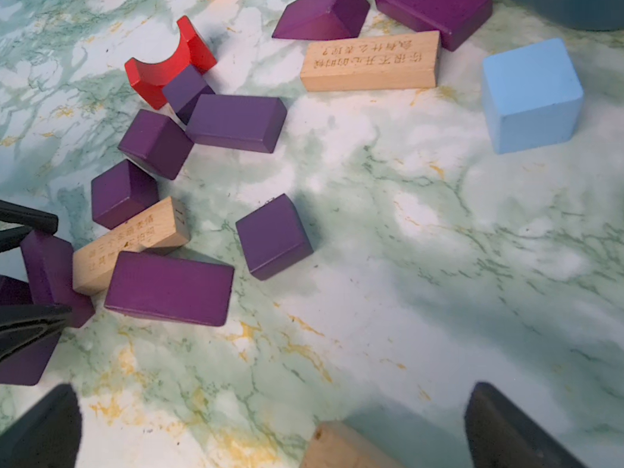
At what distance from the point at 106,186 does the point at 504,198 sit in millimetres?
210

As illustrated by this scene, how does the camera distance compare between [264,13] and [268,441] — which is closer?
[268,441]

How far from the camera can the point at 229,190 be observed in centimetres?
23.1

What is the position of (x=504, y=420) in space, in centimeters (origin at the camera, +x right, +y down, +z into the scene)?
(3.7, 3.3, 9.0)

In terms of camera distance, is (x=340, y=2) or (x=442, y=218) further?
(x=340, y=2)

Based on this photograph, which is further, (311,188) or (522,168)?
(311,188)

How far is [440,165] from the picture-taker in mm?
199

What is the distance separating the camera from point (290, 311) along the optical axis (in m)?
0.196

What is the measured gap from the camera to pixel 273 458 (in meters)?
0.177

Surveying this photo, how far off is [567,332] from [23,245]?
0.280 meters

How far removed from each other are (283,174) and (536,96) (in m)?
0.121

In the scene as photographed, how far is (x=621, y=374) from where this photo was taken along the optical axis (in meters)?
0.156

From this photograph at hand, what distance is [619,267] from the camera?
6.52 inches

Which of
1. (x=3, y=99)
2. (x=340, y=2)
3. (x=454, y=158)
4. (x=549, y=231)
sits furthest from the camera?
(x=3, y=99)

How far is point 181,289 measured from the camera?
0.672 feet

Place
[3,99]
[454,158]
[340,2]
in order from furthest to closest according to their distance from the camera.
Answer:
[3,99] → [340,2] → [454,158]

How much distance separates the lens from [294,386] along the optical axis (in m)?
0.184

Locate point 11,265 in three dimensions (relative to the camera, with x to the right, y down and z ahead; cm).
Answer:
(-21.7, 2.2, 26.7)

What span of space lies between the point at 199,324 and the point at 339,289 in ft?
0.244

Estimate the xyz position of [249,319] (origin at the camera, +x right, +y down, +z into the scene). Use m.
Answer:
(-0.032, 0.038, 0.201)

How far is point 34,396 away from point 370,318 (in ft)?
0.649

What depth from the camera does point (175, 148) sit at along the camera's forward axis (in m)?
0.241

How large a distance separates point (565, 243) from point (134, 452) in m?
0.208
